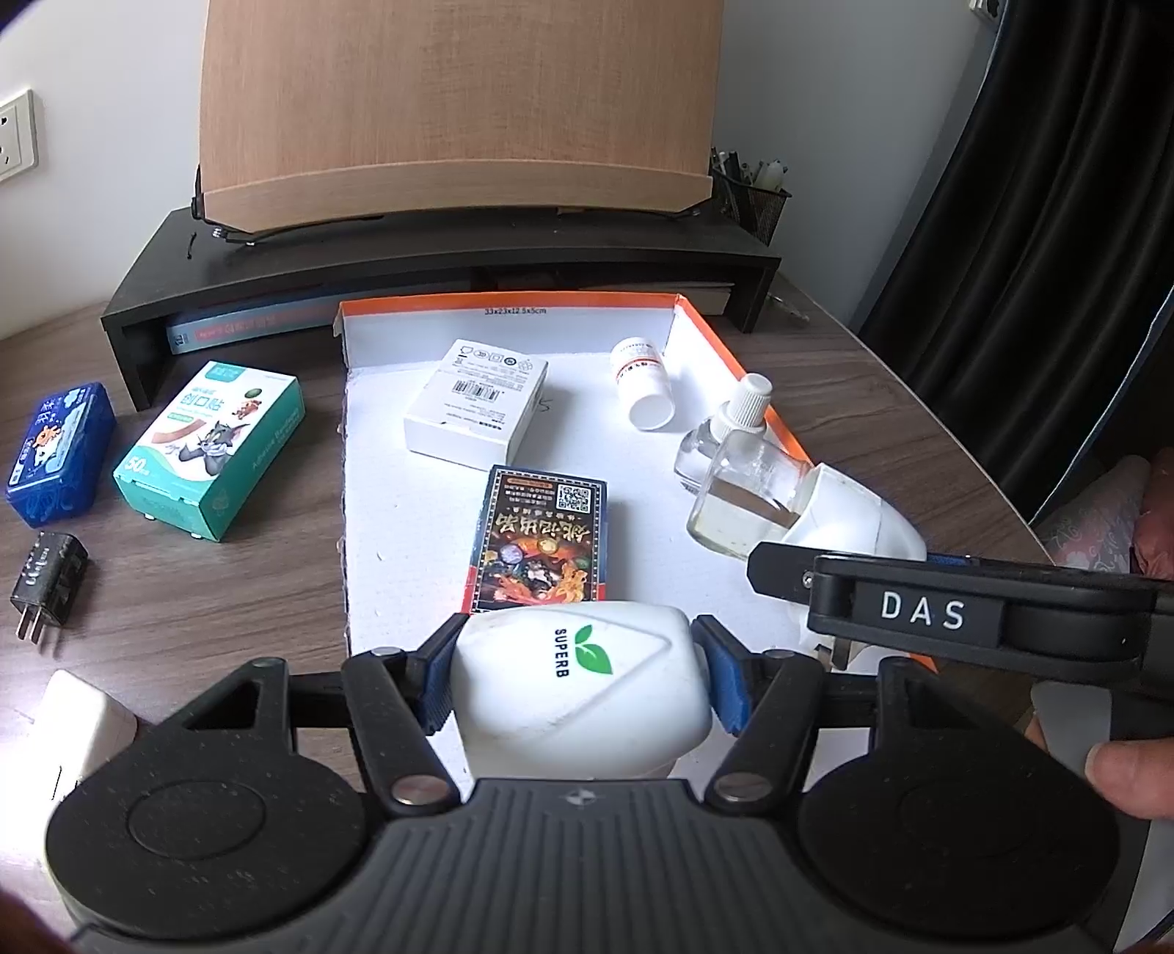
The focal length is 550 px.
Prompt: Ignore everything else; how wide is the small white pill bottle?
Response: Close to 31 millimeters.

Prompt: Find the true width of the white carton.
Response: Around 62 millimeters, I'd say.

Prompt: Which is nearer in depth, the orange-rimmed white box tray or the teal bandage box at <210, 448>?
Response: The nearer one is the teal bandage box.

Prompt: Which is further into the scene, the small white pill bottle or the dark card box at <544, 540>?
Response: The more distant is the small white pill bottle.

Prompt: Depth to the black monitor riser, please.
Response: That's 300 millimeters.

